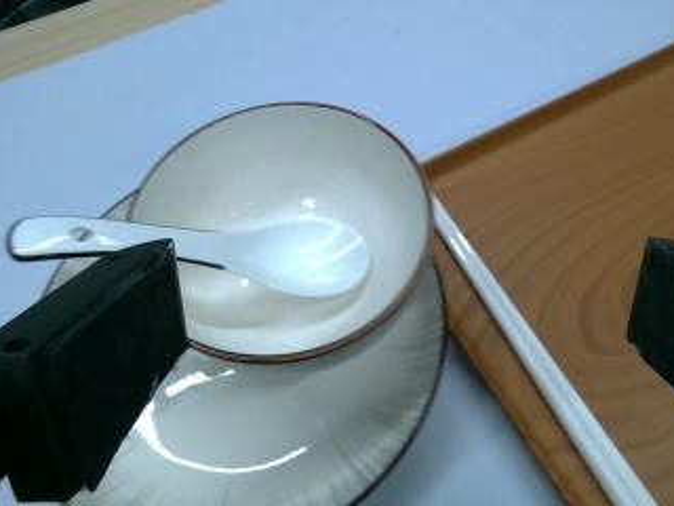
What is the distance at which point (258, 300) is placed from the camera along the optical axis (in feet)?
0.71

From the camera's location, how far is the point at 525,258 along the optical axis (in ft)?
0.74

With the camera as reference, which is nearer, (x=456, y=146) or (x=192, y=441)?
(x=192, y=441)

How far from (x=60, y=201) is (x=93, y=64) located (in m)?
0.12

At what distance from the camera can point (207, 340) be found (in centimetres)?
19.0

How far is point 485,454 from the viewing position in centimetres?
19.1

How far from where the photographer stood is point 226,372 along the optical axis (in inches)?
8.48

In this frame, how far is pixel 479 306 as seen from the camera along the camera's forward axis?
8.57 inches

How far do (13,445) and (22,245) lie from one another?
115 millimetres

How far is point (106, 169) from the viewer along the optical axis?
11.59 inches

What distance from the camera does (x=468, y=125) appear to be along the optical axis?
0.914ft

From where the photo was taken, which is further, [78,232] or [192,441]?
[192,441]

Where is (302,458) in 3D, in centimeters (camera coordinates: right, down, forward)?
(-1.4, 8.6, 19.2)

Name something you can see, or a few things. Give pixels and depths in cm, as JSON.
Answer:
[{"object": "spoon", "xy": [234, 247], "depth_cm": 19.5}, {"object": "cream bowl", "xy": [258, 167], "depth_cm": 21.5}, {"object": "plate", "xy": [274, 420], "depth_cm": 20.2}]

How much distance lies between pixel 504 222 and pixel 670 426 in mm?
119

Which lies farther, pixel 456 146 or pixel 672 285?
pixel 456 146

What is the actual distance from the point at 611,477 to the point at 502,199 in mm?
141

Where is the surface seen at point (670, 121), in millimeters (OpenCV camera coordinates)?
(201, -79, 257)
